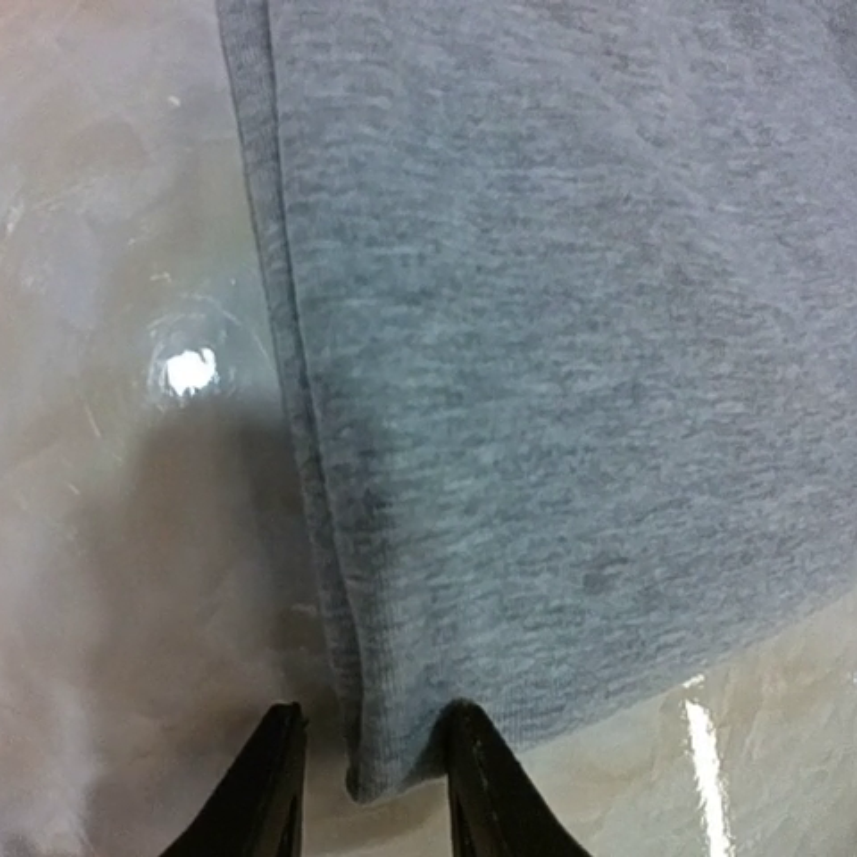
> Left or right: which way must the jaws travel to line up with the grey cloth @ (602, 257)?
Right
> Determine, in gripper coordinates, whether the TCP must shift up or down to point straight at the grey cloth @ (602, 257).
Up
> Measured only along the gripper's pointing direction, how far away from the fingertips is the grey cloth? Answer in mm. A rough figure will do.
56 mm
